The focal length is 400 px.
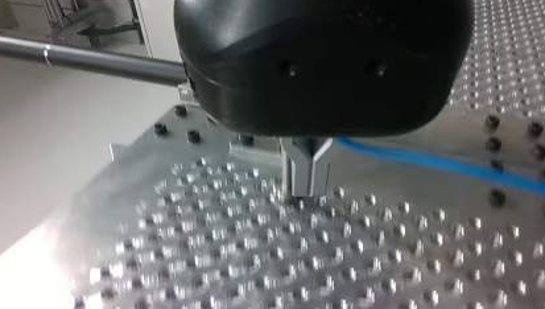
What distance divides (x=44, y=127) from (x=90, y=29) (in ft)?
2.282

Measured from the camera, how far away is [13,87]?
1874 mm

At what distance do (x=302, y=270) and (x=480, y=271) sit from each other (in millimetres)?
91

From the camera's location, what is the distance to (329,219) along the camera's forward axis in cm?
23.8

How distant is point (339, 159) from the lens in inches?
11.22

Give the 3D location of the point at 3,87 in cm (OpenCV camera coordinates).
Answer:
(-124.0, -30.7, 187.8)

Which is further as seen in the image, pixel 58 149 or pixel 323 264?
pixel 58 149

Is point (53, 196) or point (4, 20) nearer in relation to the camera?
point (53, 196)

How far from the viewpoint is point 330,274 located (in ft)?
0.678

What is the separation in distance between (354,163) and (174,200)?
0.408ft

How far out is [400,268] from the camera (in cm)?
20.8

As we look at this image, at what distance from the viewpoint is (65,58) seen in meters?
0.517

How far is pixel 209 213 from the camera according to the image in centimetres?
24.6

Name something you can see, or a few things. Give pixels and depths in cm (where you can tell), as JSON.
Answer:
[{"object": "tabletop", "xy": [259, 258], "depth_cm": 21.7}, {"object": "cable", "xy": [450, 165]}]

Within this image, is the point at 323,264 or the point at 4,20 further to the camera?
the point at 4,20

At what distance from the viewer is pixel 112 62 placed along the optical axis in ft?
1.621

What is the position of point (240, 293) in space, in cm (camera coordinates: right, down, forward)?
(-1.6, 7.0, 19.9)

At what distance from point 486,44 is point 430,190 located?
10.20 inches
